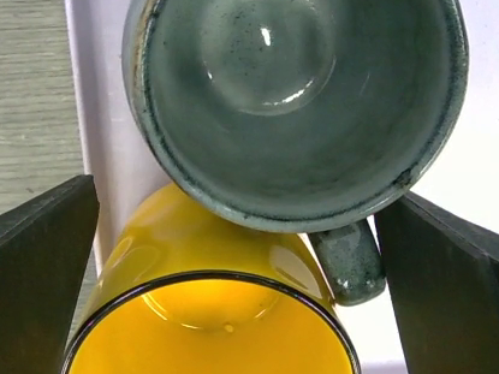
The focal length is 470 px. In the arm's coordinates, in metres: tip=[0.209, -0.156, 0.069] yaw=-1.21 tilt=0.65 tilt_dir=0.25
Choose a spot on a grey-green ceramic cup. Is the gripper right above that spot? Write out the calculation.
Grey-green ceramic cup: at (295, 43)
Spot straight below the gripper: (224, 143)
Error right in the image ≈ 0.022 m
Error up in the image ≈ 0.044 m
Image right, in the arm's axes = (cos(yaw), sin(yaw)) = (cos(-1.21), sin(-1.21)) = (0.353, -0.936)
Image up, in the arm's axes = (-sin(yaw), cos(yaw)) = (0.936, 0.353)
Move = error right × image right + error up × image up = 0.022 × (0.353, -0.936) + 0.044 × (0.936, 0.353) = (0.049, -0.005) m
New position = tip + move = (0.209, -0.156) + (0.049, -0.005) = (0.258, -0.161) m
Distance to move = √(0.049² + (-0.005)²) = 0.049 m
Lined up (within 0.02 m)? 0.049 ≥ 0.02, so no
